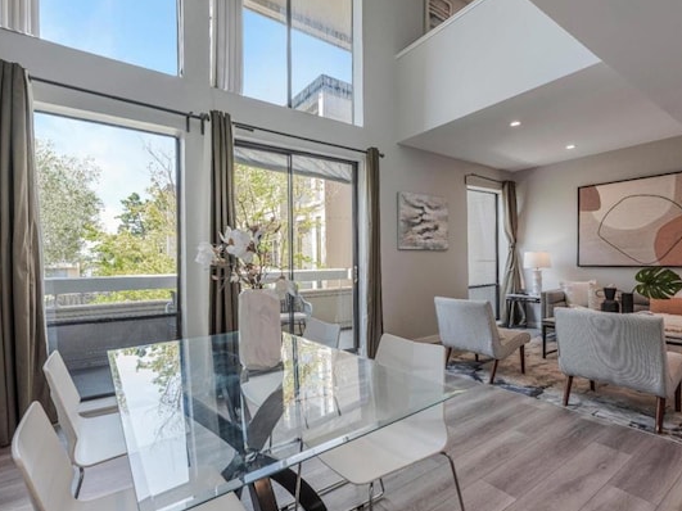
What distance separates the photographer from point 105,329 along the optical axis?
119 inches

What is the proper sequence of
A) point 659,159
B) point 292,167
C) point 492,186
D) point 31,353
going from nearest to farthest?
point 31,353, point 292,167, point 659,159, point 492,186

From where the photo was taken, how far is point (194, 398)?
1549 millimetres

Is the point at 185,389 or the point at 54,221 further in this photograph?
the point at 54,221

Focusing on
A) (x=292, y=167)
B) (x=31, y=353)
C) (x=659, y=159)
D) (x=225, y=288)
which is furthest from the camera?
(x=659, y=159)

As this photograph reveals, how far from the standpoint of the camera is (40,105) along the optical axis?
276 centimetres

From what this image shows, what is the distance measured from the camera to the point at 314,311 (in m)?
4.34

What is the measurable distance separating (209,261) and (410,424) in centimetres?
125

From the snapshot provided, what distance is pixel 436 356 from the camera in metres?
1.79

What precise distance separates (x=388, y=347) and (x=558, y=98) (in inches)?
120

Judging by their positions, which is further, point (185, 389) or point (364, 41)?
point (364, 41)

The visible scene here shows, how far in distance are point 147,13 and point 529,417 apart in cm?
468

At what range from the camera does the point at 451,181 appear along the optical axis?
5612mm

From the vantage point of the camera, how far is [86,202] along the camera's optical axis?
117 inches

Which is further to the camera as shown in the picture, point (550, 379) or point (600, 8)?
point (550, 379)

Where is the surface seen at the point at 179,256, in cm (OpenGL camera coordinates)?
(-147, -1, -331)

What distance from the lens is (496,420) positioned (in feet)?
9.15

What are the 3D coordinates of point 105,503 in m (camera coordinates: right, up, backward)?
(-0.78, -0.83, -1.19)

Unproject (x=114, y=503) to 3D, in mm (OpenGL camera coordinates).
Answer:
(-756, -831, -1200)

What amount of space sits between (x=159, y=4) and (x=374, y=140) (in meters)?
2.61

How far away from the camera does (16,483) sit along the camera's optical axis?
199cm

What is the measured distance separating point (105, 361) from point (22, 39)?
2537 millimetres

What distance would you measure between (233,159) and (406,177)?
2509mm
